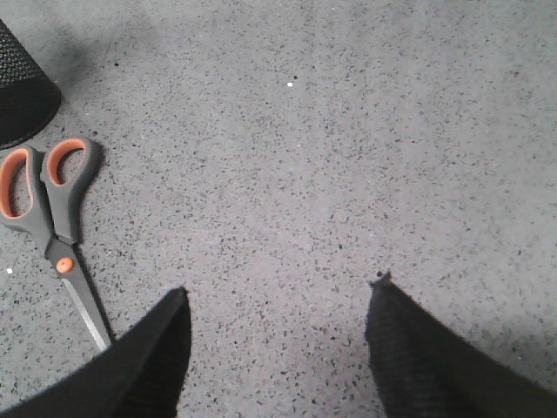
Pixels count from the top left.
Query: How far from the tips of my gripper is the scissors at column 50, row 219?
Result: 234 millimetres.
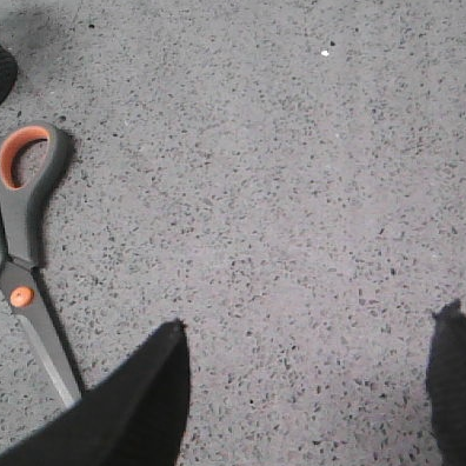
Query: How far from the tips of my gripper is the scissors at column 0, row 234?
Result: 234 millimetres.
